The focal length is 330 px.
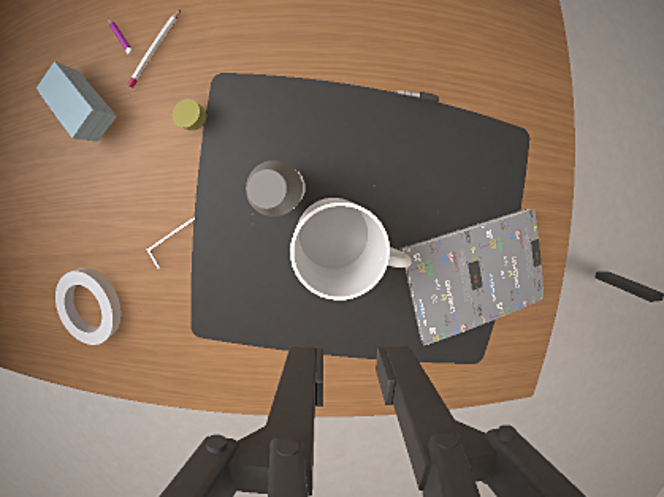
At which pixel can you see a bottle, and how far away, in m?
(274, 189), 0.247 m

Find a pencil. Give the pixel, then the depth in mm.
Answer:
[152, 49], 339 mm

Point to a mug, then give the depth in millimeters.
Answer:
(341, 249), 407 millimeters

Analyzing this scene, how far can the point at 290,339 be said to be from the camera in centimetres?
43.0

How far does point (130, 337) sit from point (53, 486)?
2.476m

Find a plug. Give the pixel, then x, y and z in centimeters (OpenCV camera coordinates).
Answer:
[420,95], at (11.0, -18.9, 37.1)

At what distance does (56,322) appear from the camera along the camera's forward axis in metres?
0.409

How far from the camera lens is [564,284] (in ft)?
3.890

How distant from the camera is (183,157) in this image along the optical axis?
1.243 ft

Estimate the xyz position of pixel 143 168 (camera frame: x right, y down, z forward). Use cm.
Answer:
(-24.4, -10.7, 37.7)

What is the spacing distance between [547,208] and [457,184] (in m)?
0.157

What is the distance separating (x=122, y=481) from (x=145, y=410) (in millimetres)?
710

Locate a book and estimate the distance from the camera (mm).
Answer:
(474,274), 410 mm

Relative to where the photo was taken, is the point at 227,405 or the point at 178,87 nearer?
the point at 178,87

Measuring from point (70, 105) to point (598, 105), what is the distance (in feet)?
5.694

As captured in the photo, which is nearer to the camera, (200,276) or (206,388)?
(200,276)

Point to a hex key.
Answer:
[167, 238]

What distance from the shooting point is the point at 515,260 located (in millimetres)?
410

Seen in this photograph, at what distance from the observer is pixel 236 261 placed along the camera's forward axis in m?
0.407

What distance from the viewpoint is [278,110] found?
1.228 ft

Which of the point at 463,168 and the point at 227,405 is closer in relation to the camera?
the point at 463,168

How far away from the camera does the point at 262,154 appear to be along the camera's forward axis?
15.10 inches

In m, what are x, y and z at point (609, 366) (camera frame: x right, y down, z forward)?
(1.541, 0.629, 1.307)
